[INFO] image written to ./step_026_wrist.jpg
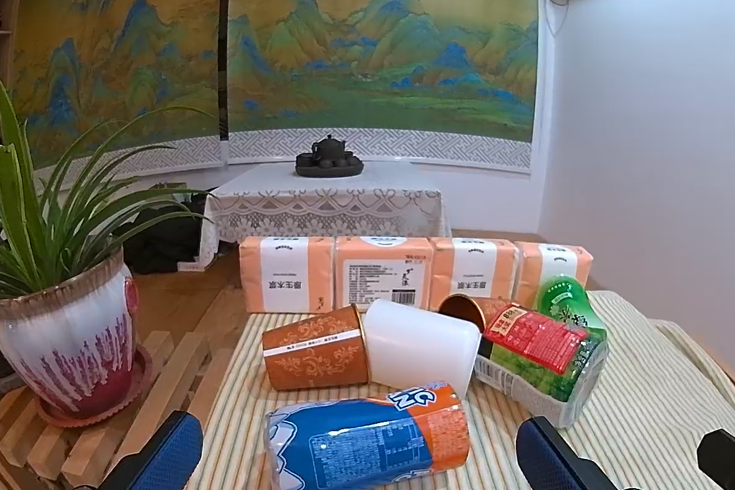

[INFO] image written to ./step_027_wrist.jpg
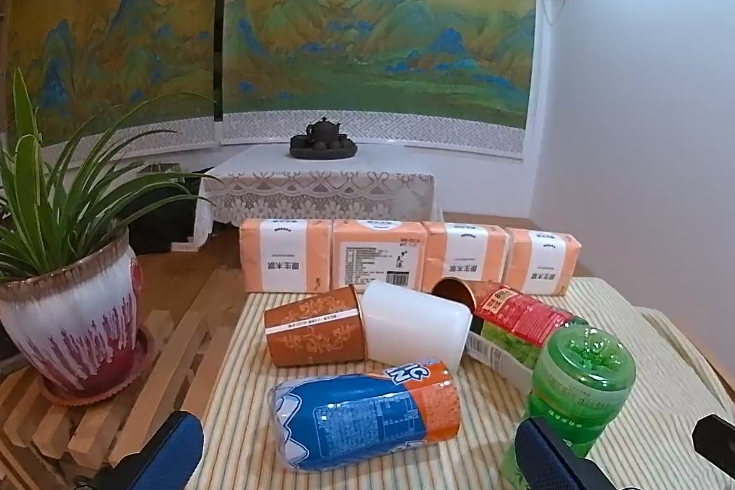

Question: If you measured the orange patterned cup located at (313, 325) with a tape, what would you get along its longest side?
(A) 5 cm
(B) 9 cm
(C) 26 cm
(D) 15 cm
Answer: (B)

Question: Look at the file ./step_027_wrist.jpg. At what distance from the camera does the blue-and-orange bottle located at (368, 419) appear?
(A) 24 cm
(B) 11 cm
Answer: (A)

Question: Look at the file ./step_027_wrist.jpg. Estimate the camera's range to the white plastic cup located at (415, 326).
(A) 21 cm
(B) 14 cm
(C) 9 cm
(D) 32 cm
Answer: (D)

